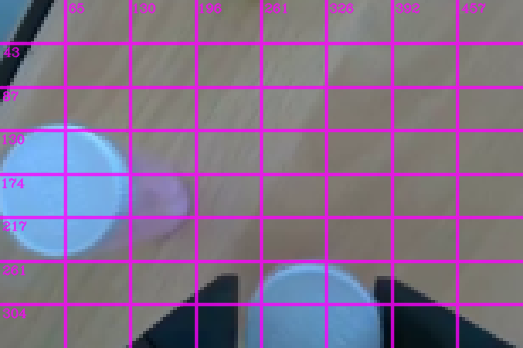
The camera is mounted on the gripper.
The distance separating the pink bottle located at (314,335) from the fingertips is 20 millimeters.
